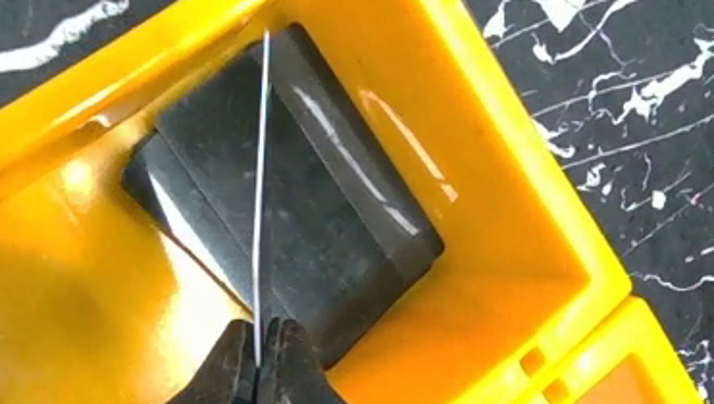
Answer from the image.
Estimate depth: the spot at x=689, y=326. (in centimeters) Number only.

32.0

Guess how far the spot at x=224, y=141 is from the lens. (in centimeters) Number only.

23.9

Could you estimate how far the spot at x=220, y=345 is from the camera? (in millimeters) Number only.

125

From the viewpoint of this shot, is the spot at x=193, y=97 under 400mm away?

Yes

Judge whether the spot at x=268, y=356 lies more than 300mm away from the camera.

No

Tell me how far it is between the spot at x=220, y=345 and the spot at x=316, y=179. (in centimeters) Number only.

13.2

